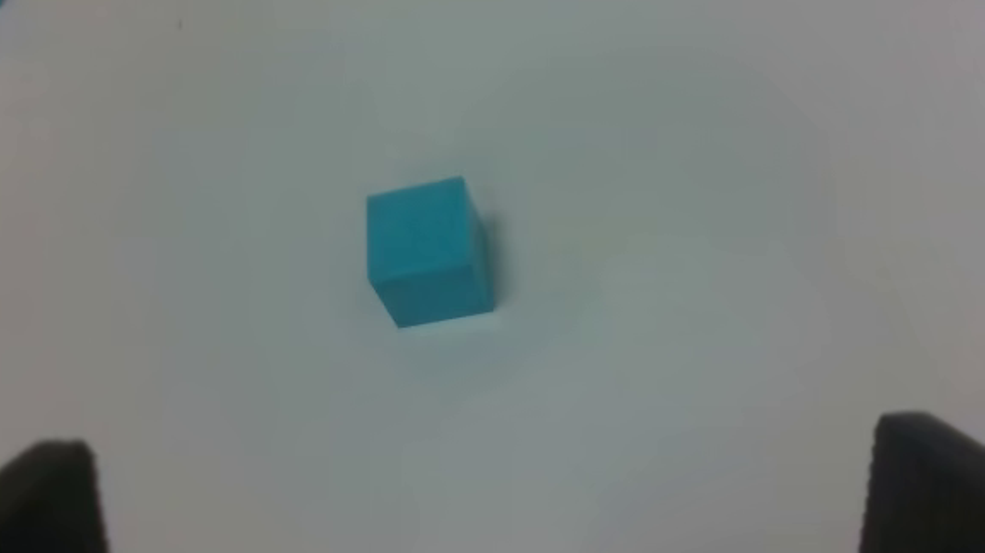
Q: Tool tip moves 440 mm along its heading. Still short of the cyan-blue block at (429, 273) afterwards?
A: No
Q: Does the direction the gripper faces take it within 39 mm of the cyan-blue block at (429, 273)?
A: No
